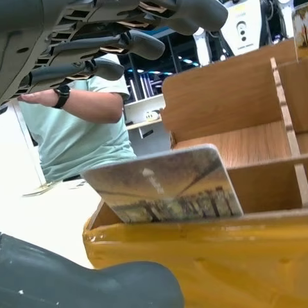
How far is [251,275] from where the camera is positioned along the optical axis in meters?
0.100

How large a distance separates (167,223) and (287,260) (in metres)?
0.045

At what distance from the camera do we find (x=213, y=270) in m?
0.105

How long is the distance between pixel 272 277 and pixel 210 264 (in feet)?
0.072

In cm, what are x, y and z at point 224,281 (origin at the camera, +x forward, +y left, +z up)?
(10.4, -2.7, -4.8)

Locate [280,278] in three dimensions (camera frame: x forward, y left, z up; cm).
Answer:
(9.6, -4.4, -4.4)

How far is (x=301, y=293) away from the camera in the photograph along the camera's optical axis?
0.095 m

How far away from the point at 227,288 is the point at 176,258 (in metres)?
0.022

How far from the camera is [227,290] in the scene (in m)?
0.105

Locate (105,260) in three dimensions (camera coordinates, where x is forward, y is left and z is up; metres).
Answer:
(0.126, 0.022, -0.049)

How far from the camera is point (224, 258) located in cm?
10.2

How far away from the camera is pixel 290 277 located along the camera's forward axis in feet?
0.311

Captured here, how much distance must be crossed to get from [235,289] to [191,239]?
0.024 meters

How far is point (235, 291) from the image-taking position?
0.103 meters

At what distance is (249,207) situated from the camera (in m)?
0.132

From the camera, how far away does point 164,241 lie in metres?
0.111
